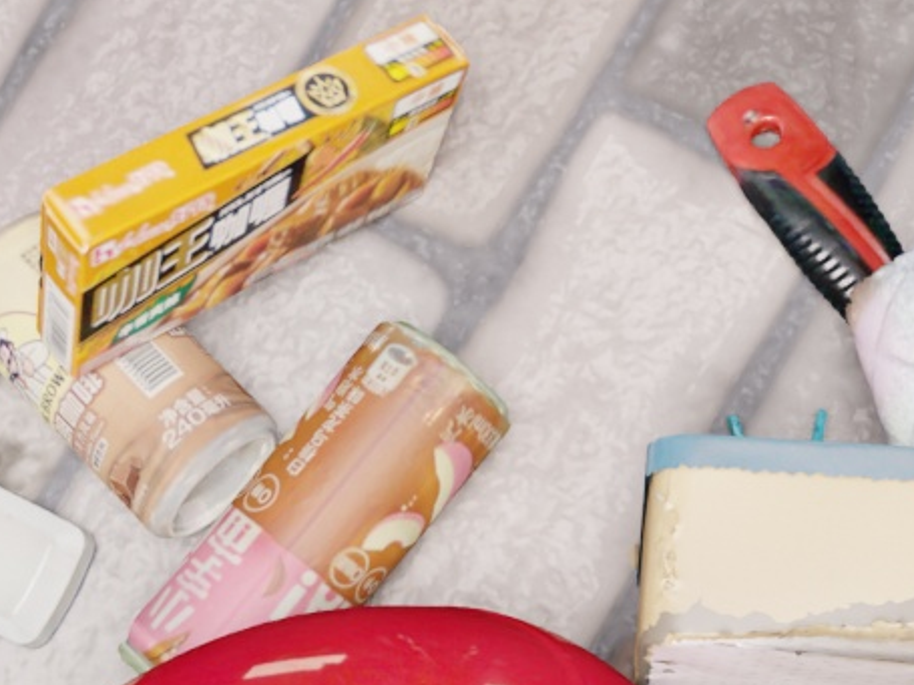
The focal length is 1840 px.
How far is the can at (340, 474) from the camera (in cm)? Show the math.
Opposite edges: (419, 331), (138, 671)
Real size ≈ 14.9 cm
Size in pixels = √((419 - 138)² + (671 - 331)²) = 441 px
Depth = focal length × real size / size in pixels = 1840 × 14.9 / 441 = 62.2 cm
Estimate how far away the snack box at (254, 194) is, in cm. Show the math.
Opposite edges: (39, 292), (464, 85)
Real size ≈ 15.6 cm
Size in pixels = √((464 - 39)² + (292 - 85)²) = 473 px
Depth = focal length × real size / size in pixels = 1840 × 15.6 / 473 = 60.7 cm
